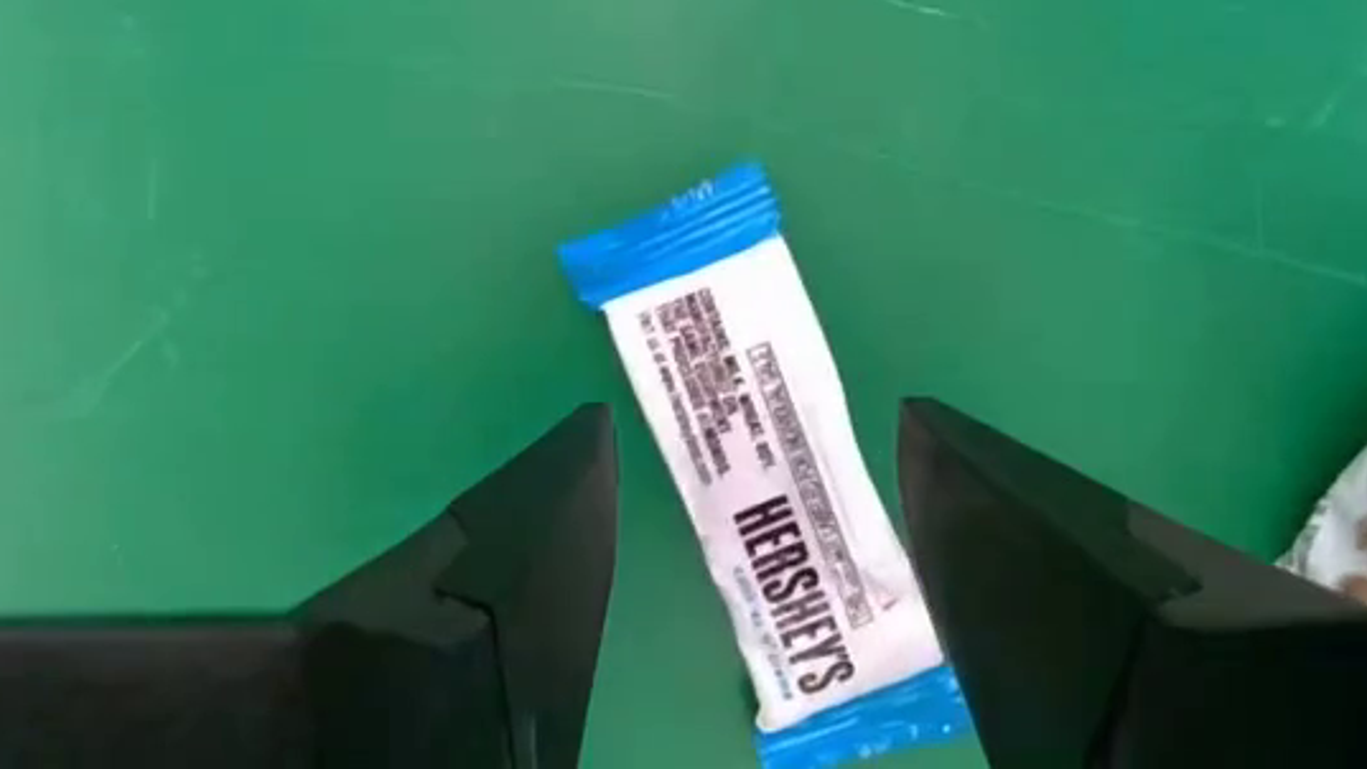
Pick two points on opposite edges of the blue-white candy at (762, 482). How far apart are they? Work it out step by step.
True size ~ 2.8 cm
Edge pixels: (688, 511), (857, 447)
Apparent size = sqrt((857 - 688)**2 + (511 - 447)**2) = 181 px
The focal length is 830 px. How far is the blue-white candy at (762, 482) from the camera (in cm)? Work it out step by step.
Depth = focal length * true size / apparent size = 830 * 2.8 / 181 = 12.8 cm
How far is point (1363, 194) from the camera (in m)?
0.14
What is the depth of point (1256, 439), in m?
0.14
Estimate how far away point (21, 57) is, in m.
0.13
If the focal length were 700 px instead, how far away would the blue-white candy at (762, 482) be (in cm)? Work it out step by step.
Depth = focal length * true size / apparent size = 700 * 2.8 / 181 = 10.8 cm
